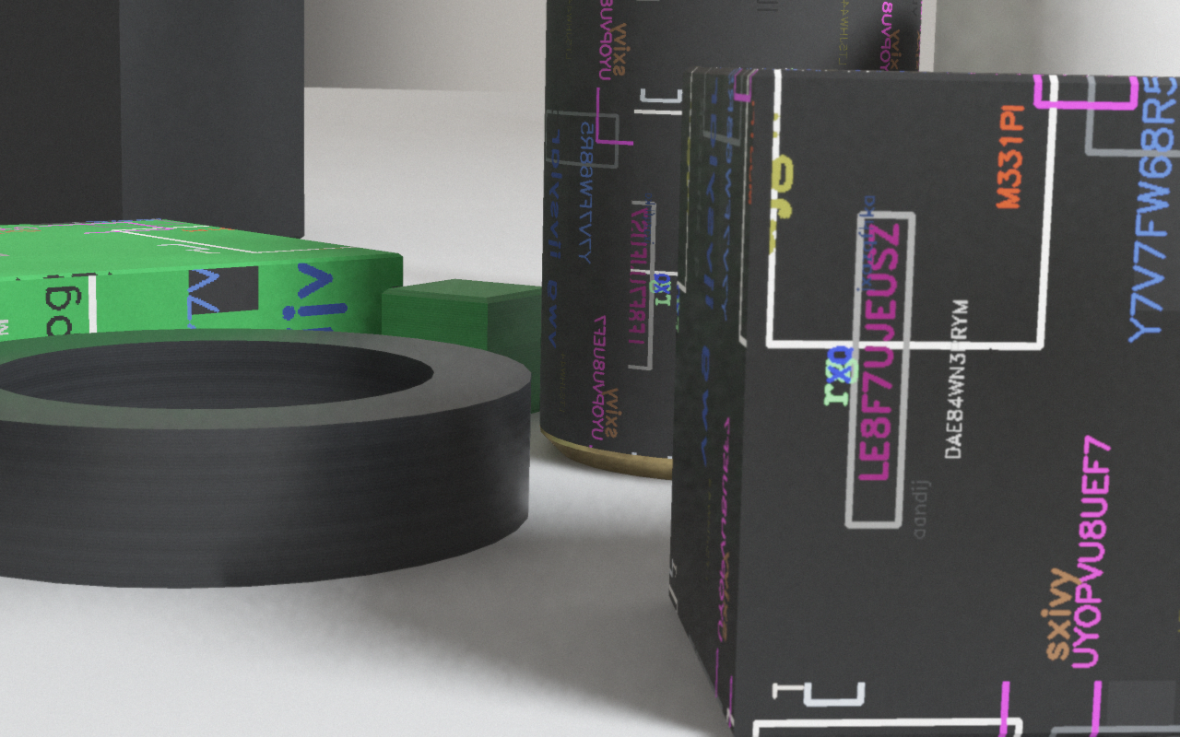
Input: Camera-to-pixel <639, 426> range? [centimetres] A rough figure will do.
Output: roughly 38 cm
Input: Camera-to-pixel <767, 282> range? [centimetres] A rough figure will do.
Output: roughly 23 cm
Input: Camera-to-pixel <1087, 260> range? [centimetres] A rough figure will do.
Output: roughly 23 cm
